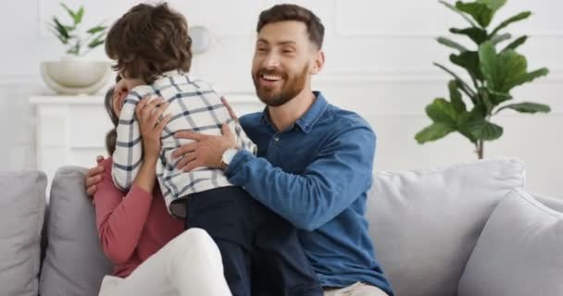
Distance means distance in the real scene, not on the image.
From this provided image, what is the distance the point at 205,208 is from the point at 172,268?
13.8 inches

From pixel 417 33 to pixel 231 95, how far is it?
1.26 meters

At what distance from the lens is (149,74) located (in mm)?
2205

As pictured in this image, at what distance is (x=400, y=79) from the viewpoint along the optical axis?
504 centimetres

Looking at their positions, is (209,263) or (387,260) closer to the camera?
(209,263)

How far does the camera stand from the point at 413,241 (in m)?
2.40

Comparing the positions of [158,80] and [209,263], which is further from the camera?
[158,80]

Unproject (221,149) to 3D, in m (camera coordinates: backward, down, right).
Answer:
(-2.12, 0.00, -0.14)

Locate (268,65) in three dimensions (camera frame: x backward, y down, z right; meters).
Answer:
(-2.31, -0.21, -0.03)

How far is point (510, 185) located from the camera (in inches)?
97.4

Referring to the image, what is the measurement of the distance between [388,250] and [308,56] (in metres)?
0.55

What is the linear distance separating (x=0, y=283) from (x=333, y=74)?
3.08 meters

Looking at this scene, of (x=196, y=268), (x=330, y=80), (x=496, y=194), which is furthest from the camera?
(x=330, y=80)

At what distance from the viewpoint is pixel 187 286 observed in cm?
167

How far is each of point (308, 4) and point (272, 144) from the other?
2.78 metres

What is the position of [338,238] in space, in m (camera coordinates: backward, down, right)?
(-2.21, 0.22, 0.14)

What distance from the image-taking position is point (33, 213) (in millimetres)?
2277

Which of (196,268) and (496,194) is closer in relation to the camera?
(196,268)

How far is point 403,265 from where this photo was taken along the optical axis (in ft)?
7.88

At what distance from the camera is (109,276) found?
215cm

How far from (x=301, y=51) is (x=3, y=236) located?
884 mm

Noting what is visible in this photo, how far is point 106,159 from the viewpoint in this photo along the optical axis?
89.4 inches

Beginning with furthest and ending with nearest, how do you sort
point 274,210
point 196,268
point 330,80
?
point 330,80 > point 274,210 > point 196,268
